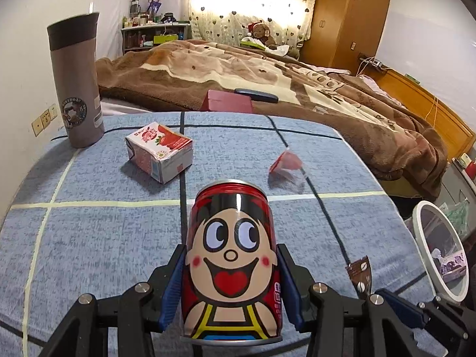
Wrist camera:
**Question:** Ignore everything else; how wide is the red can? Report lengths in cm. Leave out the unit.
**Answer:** 4.4

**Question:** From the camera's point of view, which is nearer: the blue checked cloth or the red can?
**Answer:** red can

